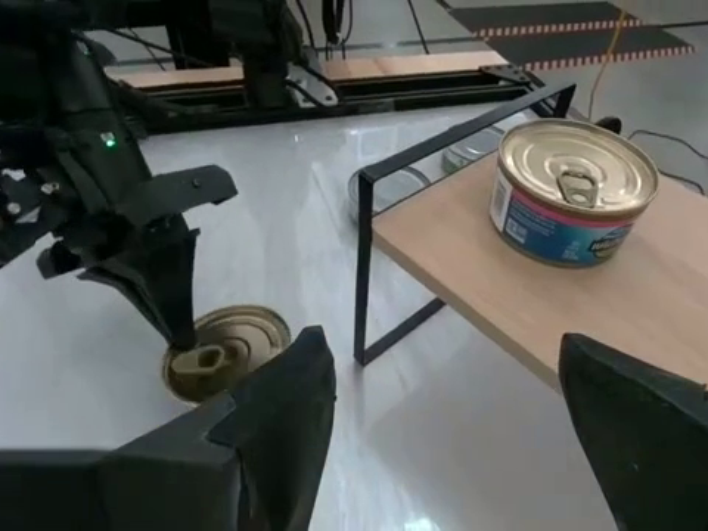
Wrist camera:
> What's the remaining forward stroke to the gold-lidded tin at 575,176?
0.161 m
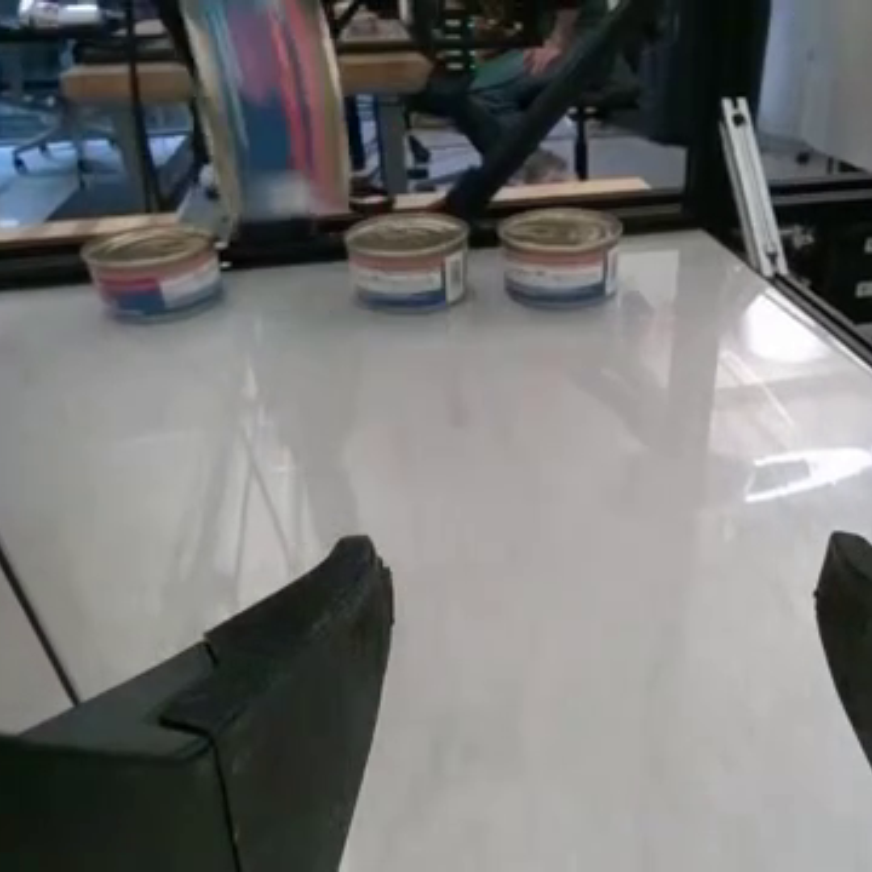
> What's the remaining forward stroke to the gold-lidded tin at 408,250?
0.428 m
